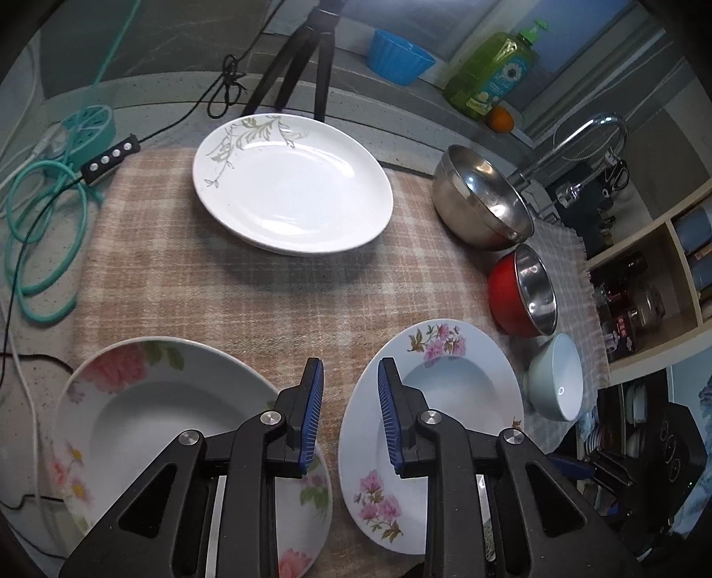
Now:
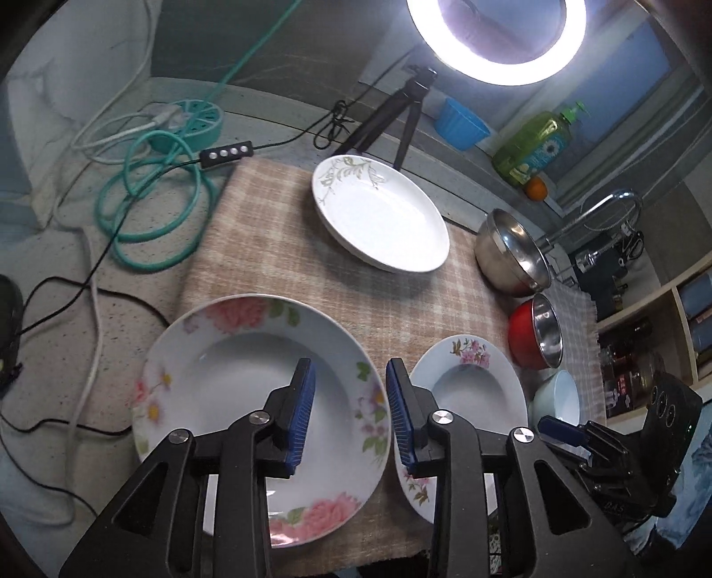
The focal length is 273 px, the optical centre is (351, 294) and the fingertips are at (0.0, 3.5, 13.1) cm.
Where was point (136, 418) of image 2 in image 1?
[66, 498]
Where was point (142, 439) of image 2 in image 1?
[78, 517]
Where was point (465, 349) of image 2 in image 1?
[430, 340]
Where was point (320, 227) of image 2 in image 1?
[210, 219]
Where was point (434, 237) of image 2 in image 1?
[373, 194]
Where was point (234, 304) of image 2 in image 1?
[108, 360]
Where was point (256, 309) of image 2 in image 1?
[132, 359]
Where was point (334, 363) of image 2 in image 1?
[241, 404]
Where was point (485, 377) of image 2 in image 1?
[463, 366]
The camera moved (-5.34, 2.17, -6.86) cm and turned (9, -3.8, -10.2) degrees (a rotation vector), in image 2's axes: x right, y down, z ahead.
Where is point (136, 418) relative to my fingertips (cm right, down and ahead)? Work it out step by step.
Same point in image 1: (66, 498)
Lens distortion: too large to triangulate
Depth by eye ≈ 11.2 cm
Right of the camera ≈ -12.8 cm
Down from the camera ≈ 7.3 cm
Offset = (right, down, depth) - fingertips = (-12.8, 7.3, 11.2) - (0.0, 3.5, 13.1) = (-12.8, 3.8, -1.9) cm
Would closing now pinch that exact spot? no
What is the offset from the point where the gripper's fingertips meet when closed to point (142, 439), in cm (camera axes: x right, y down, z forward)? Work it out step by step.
Same point in image 1: (78, 517)
Lens distortion: too large to triangulate
Depth by eye ≈ 10.8 cm
Right of the camera ≈ -12.3 cm
Down from the camera ≈ 8.5 cm
Offset = (right, down, depth) - fingertips = (-12.3, 8.5, 10.8) - (0.0, 3.5, 13.1) = (-12.3, 5.0, -2.3) cm
Would closing now pinch that exact spot? no
